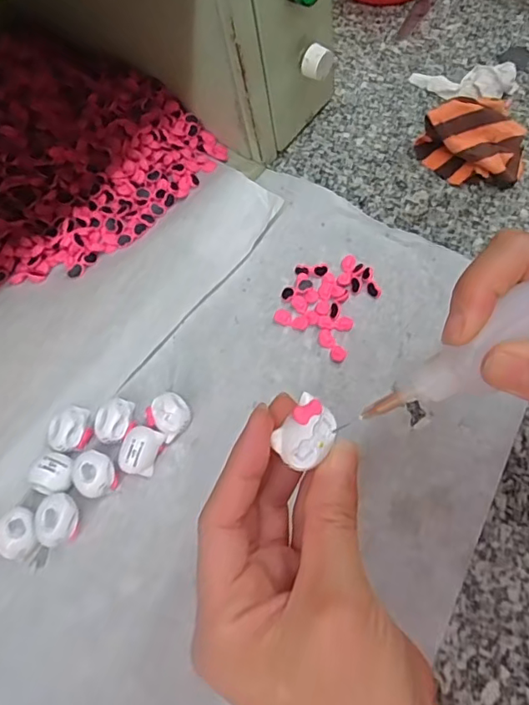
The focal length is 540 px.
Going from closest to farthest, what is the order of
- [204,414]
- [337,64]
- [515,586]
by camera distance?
[515,586] → [204,414] → [337,64]

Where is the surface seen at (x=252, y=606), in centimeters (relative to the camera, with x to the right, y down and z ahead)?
(-0.2, 8.2, 21.6)

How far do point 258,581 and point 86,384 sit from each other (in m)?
0.196

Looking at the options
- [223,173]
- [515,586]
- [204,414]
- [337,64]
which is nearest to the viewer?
[515,586]

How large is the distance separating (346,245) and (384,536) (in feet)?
0.621

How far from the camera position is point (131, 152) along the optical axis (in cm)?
40.1

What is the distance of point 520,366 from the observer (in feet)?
0.601

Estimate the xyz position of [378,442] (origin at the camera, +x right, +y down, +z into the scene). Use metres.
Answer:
(0.071, 0.050, 0.346)

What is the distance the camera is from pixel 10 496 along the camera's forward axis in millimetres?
358

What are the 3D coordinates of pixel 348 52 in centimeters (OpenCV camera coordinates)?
(8.0, -29.4, 46.9)

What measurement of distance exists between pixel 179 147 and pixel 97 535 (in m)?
0.266

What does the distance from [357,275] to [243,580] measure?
0.721 feet

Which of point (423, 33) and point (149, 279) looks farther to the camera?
point (423, 33)

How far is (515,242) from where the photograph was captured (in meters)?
0.182

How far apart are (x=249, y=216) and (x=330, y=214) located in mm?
62

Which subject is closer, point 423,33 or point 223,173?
point 223,173

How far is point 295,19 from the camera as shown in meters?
0.332

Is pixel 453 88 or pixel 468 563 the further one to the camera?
pixel 453 88

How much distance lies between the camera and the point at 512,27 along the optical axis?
458mm

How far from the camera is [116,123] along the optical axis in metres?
0.401

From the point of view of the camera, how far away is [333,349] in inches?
14.52

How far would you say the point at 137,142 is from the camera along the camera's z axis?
40.1 cm

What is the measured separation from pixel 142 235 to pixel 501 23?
0.415 meters
